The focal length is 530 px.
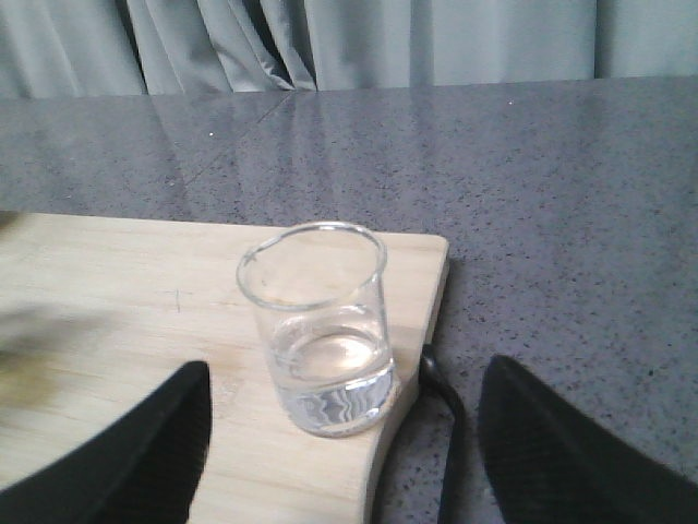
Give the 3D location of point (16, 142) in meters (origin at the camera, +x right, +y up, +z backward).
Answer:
(-0.354, 0.114, -0.568)

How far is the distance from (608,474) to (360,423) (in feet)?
0.394

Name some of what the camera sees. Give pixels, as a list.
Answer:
- beaker (325, 329)
- black cable (432, 374)

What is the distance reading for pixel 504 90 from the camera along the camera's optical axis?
0.532 metres

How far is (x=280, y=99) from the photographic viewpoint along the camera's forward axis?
1.952 feet

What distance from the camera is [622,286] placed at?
0.855 ft

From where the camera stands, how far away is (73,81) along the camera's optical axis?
0.698m

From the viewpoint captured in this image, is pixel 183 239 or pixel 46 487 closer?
pixel 46 487

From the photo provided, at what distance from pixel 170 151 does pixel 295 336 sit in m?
0.382

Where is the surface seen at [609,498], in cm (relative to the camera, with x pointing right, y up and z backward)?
(3.2, -3.1, -6.7)

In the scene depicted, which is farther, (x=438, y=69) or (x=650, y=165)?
(x=438, y=69)

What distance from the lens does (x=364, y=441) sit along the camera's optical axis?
0.590 ft

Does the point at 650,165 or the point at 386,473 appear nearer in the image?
the point at 386,473

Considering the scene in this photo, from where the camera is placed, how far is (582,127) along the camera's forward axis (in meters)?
0.431

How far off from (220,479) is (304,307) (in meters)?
0.067

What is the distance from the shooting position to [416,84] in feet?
1.954

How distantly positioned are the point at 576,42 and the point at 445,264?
1.200ft

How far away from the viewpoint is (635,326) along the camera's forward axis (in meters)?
0.236
